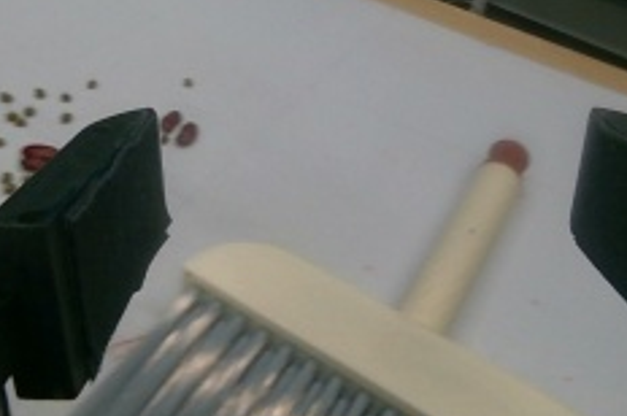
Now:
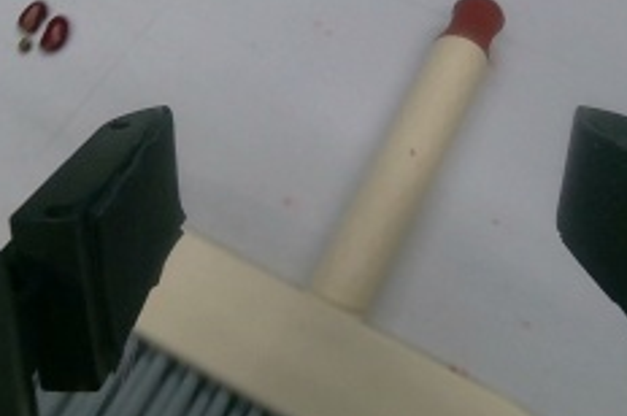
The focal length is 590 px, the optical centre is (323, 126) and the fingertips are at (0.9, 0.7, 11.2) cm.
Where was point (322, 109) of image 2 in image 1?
[393, 206]
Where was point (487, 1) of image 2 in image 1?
[517, 144]
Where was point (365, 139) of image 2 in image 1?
[427, 231]
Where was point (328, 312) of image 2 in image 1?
[418, 329]
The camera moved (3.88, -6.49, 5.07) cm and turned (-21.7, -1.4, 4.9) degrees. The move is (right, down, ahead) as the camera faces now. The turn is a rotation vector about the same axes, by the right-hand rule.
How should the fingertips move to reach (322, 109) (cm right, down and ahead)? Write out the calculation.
In image 1: (393, 206)
Lens distortion: small
With the camera's turn undone = (393, 206) rotated by (21.7, 1.4, -4.9) degrees = (407, -28)
Disparity in y = -28 - 109 = -137 px
Pixels from centre = -28 - 126 = -154 px
Depth = (focal length * move down - pixels from centre * move ahead) / disparity = (590 * (-6.49) - (-154) * 5.07) / (-137) = (-3829.1 - (-780.78)) / (-137) = -3048.32 / (-137) = 22.3 cm
Right of the camera = (x - centre x) * depth / focal length = (322 - 323) * 22.3 / 590 = 0.0 cm
Down from the camera = (y - centre y) * depth / focal length = (109 - 126) * 22.3 / 590 = -0.6 cm
Offset = (right, down, depth) - fingertips = (0.0, -0.6, 22.3) - (0.9, 0.7, 11.2) = (-0.9, -1.3, 11.1) cm
Would closing now pinch that exact spot? no
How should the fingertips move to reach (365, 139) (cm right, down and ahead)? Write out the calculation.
In image 1: (427, 231)
Lens distortion: small
With the camera's turn undone = (427, 231) rotated by (21.7, 1.4, -4.9) degrees = (442, -5)
Disparity in y = -5 - 139 = -144 px
Pixels from centre = -5 - 126 = -131 px
Depth = (focal length * move down - pixels from centre * move ahead) / disparity = (590 * (-6.49) - (-131) * 5.07) / (-144) = (-3829.1 - (-664.17)) / (-144) = -3164.93 / (-144) = 22.0 cm
Right of the camera = (x - centre x) * depth / focal length = (365 - 323) * 22.0 / 590 = 1.6 cm
Down from the camera = (y - centre y) * depth / focal length = (139 - 126) * 22.0 / 590 = 0.5 cm
Offset = (right, down, depth) - fingertips = (1.6, 0.5, 22.0) - (0.9, 0.7, 11.2) = (0.7, -0.2, 10.8) cm
Would closing now pinch that exact spot? no
